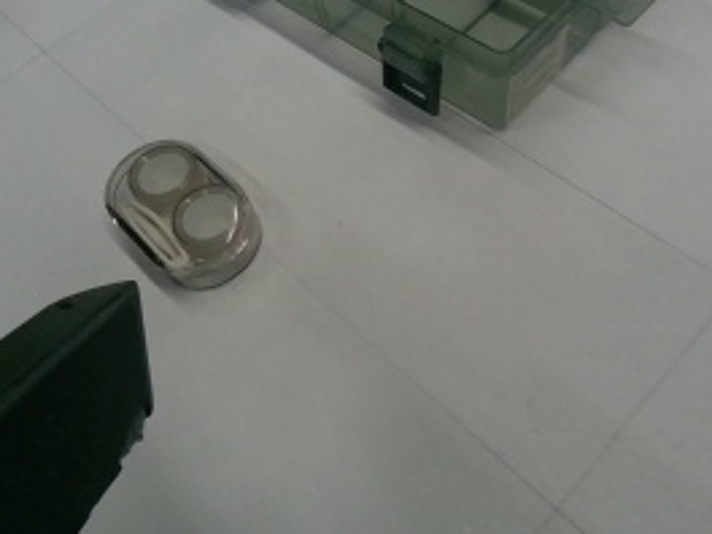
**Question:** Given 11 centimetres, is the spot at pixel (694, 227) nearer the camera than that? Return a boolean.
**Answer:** False

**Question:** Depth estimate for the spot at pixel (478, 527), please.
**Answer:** Approximately 16.5 centimetres

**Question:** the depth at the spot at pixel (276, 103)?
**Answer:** Approximately 25.2 centimetres

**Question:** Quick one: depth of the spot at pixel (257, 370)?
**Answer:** Approximately 19.8 centimetres

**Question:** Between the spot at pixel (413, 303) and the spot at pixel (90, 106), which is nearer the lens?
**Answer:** The spot at pixel (413, 303)

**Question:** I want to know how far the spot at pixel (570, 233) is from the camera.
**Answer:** Approximately 20.1 centimetres

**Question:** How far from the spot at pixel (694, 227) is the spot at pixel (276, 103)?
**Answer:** Approximately 17.0 centimetres

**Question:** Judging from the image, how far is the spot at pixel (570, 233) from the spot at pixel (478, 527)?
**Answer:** Approximately 10.1 centimetres

